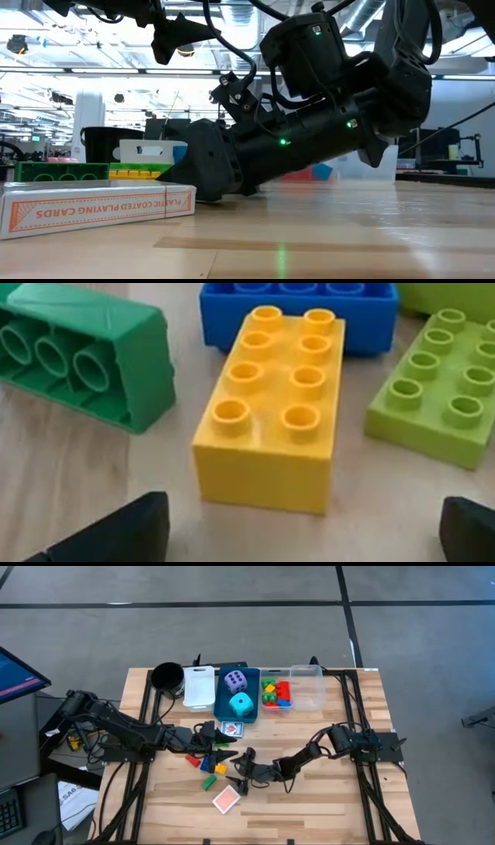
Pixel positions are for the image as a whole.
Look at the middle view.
Q1. Planning a pinch grasp: is the yellow brick at pixel (269,406) narrower than the 60 mm finger gap?
A1. Yes

